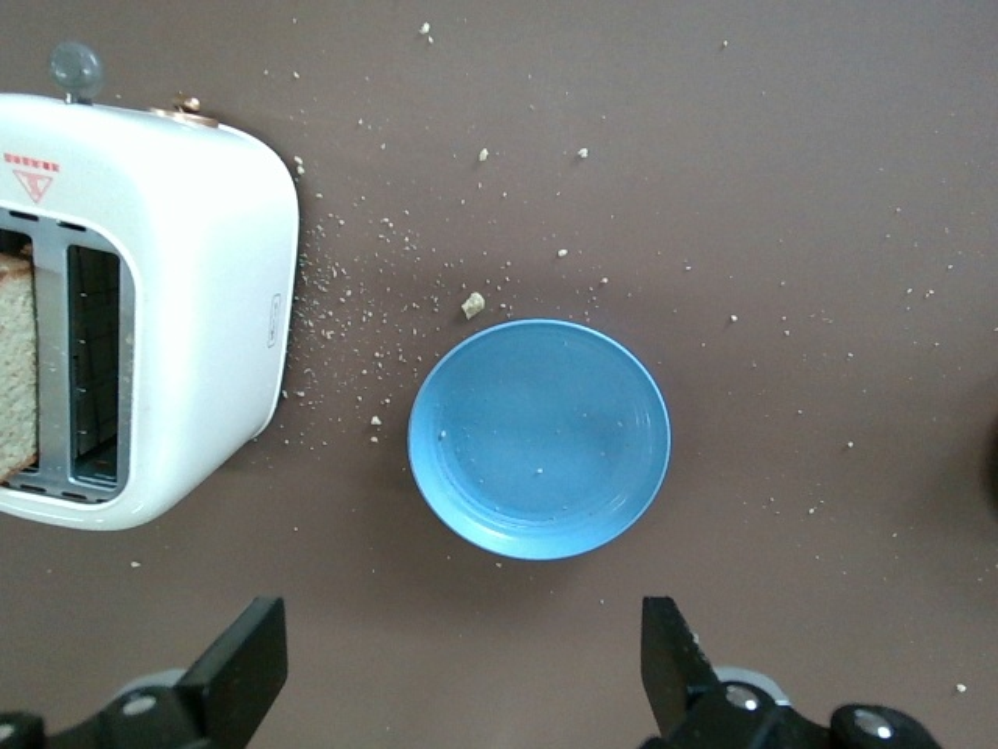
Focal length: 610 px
### What distance along the pointing axis separates the jaws from the white toaster at (187, 297)? Use a full sentence.
Looking down the gripper's axis, the fingertips are behind the white toaster at (187, 297) by 141 mm.

### To point my fingers straight at the white toaster at (187, 297), up or down in my image? Use a full sentence.
In the wrist camera frame, the gripper points at the white toaster at (187, 297) by going up.

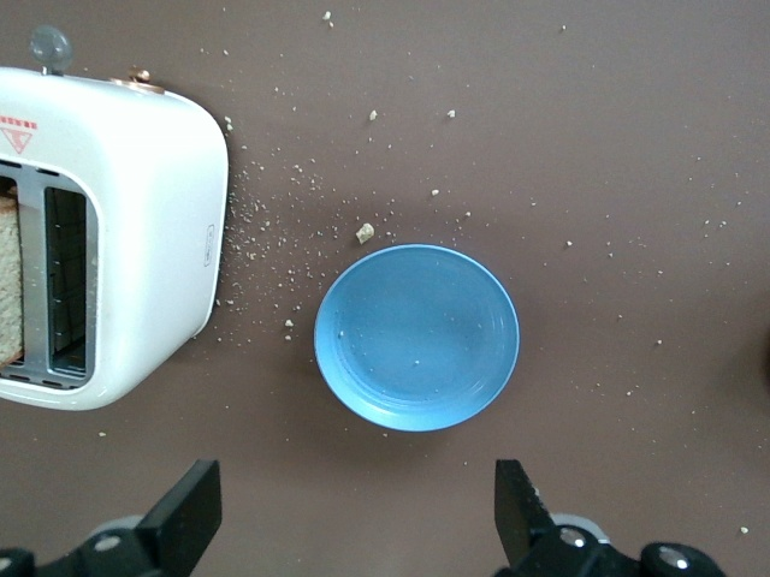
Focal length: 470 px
### What distance along the pointing axis separates the jaws from the slice at (10, 283)? Use a full sentence.
Looking down the gripper's axis, the fingertips are behind the slice at (10, 283) by 133 mm.

### To point my fingers straight at the slice at (10, 283), up or down in my image? Use a full sentence.
In the wrist camera frame, the gripper points at the slice at (10, 283) by going up.

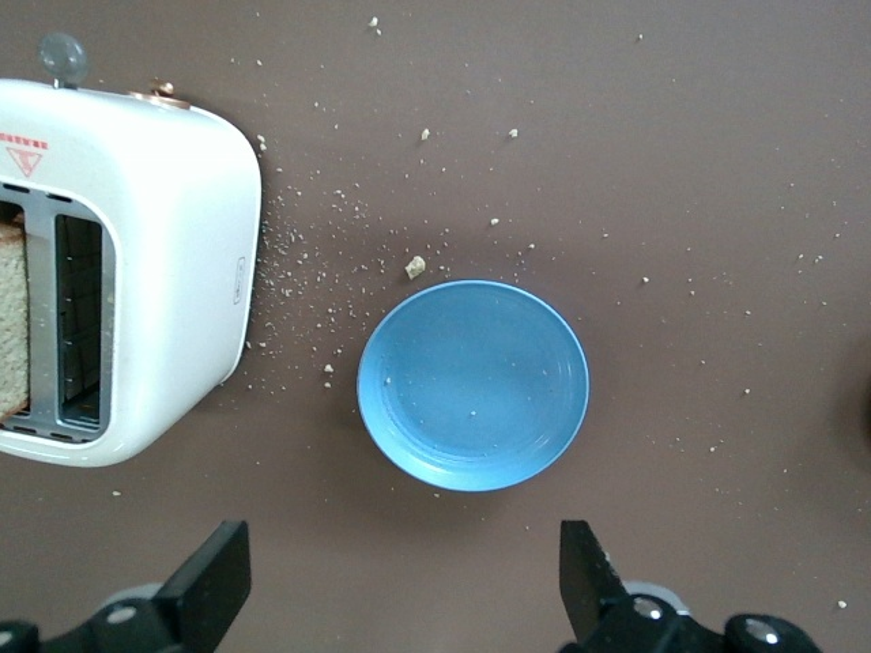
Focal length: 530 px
### What distance along the pointing axis separates the jaws from the round blue plate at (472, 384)? Use a full sentence.
Looking down the gripper's axis, the fingertips are behind the round blue plate by 303 mm.

### To point my fingers straight at the white two-slot toaster, up or down in my image? Use a full sentence.
In the wrist camera frame, the gripper points at the white two-slot toaster by going up.

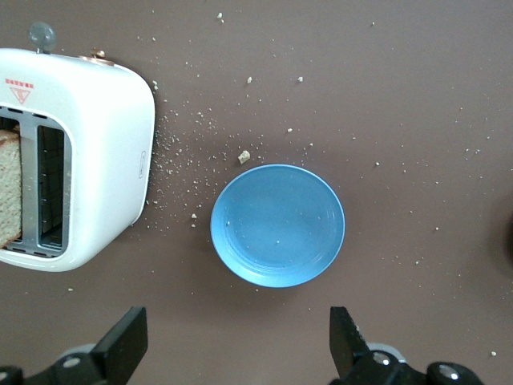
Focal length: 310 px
### What distance along the pointing axis separates the jaws from the red warning triangle? Use a full sentence.
Looking down the gripper's axis, the fingertips are behind the red warning triangle by 119 mm.

### To point my fingers straight at the red warning triangle, up or down in my image? Use a full sentence.
In the wrist camera frame, the gripper points at the red warning triangle by going up.

